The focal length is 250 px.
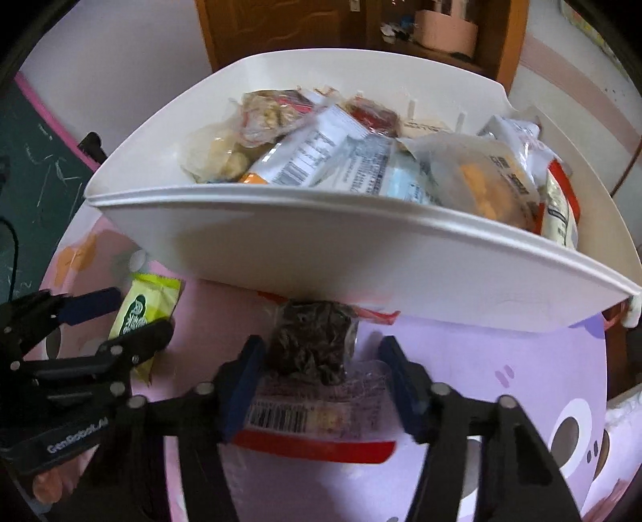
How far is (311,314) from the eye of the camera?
0.114m

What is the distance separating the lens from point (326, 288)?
0.359 feet

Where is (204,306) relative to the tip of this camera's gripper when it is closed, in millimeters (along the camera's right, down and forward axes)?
(-72, -19, 7)

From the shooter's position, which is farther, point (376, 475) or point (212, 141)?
point (212, 141)

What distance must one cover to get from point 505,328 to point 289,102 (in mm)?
189

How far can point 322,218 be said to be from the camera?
6.3 cm

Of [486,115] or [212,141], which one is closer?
[212,141]

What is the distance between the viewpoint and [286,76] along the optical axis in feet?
0.668

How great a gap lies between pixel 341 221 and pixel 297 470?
0.374 feet

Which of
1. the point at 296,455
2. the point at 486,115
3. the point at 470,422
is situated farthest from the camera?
the point at 486,115

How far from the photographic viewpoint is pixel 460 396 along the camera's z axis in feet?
0.222

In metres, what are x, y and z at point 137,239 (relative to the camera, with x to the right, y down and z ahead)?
(-0.100, -0.020, 0.104)

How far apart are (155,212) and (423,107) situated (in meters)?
0.273

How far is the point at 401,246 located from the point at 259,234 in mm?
44

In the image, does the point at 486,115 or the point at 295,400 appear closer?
the point at 295,400

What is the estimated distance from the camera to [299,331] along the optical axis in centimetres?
11.1

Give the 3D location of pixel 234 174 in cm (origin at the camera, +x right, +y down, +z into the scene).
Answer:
(-5.5, -6.4, 13.7)

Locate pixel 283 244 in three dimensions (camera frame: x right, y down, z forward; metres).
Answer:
(-0.013, -0.011, 0.080)

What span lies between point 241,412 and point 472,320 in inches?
4.70

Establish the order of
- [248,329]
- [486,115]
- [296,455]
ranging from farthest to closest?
1. [486,115]
2. [248,329]
3. [296,455]

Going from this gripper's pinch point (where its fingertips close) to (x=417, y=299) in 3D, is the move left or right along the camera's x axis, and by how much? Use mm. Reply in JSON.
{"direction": "right", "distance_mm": 41}

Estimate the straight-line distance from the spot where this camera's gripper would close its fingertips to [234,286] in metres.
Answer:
0.062

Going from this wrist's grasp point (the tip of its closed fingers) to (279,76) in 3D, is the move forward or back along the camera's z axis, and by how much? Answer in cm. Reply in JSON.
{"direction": "forward", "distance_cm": 7.5}

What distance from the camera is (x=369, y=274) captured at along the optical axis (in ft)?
0.291

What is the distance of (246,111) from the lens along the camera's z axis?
0.421ft

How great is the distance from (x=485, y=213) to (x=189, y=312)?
0.178m

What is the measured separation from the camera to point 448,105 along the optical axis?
19.3cm
